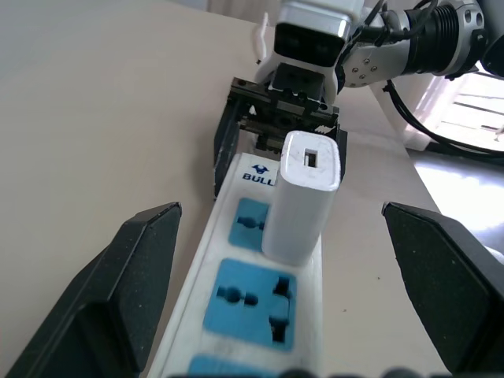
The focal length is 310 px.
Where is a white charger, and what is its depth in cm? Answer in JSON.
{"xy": [309, 179], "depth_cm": 11.7}
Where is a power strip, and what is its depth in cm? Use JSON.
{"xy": [247, 314], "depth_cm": 11.8}
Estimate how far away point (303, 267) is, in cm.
13.8
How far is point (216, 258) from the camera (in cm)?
13.4
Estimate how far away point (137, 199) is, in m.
0.204
